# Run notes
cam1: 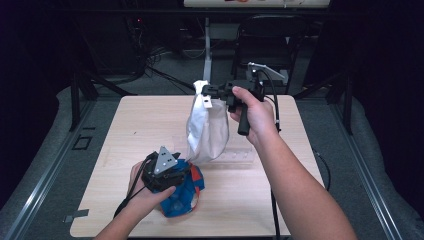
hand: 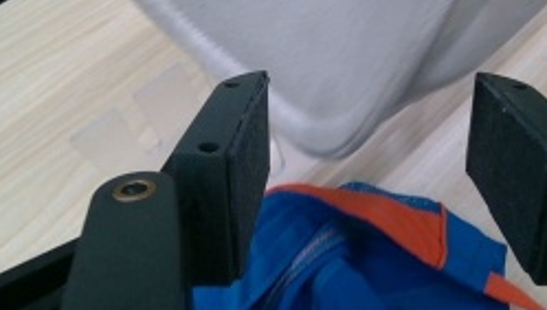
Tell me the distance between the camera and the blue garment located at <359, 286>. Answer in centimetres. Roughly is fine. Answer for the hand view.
Around 20 cm
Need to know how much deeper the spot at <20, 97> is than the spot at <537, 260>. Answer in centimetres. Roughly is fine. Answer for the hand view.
Around 30 cm
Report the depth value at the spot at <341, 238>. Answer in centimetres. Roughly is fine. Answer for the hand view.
Around 22 cm
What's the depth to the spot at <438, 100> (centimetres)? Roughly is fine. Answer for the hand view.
Around 28 cm
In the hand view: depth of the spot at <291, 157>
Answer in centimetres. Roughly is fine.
Around 28 cm
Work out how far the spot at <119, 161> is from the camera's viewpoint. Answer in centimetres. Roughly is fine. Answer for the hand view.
Around 27 cm
